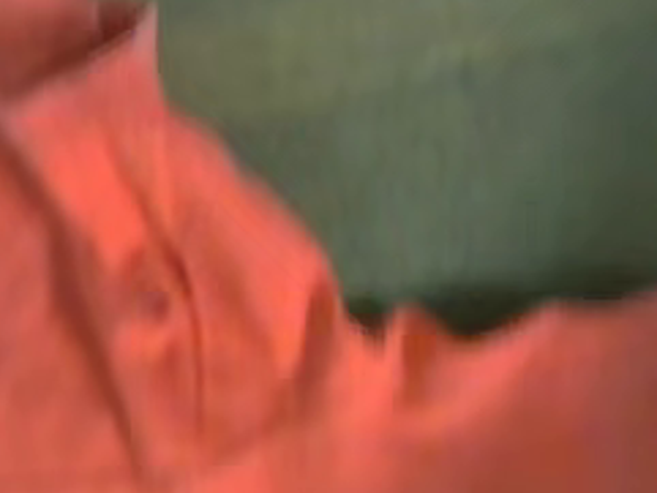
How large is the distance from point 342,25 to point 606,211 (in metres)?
0.087

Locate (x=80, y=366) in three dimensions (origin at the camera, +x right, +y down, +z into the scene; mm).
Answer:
(-63, 31, 218)

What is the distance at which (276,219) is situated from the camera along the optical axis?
0.232m

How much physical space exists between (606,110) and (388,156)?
6.3 cm

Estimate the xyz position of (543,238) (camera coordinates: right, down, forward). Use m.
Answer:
(0.056, -0.002, 0.255)

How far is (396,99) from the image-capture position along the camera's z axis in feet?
0.824

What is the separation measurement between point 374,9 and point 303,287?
3.21 inches

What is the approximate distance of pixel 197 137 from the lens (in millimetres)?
222

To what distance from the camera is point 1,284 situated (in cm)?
21.6

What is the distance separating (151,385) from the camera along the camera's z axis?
0.220 m

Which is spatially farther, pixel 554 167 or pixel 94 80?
pixel 554 167

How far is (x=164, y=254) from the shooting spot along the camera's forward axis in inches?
8.77

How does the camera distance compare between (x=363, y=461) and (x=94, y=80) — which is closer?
(x=94, y=80)

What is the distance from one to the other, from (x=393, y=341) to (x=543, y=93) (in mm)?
82

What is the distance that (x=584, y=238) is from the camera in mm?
258

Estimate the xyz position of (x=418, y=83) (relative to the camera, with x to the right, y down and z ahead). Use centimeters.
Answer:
(2.3, -4.5, 25.3)

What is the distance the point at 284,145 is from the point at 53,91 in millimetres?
65

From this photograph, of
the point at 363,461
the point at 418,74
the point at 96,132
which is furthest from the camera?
the point at 418,74

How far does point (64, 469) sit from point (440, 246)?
115 millimetres

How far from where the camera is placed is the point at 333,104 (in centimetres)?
24.7

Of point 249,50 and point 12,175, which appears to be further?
point 249,50

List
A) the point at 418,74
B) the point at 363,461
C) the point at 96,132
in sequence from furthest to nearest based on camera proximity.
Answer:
the point at 418,74 → the point at 363,461 → the point at 96,132

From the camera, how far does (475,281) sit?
0.248m
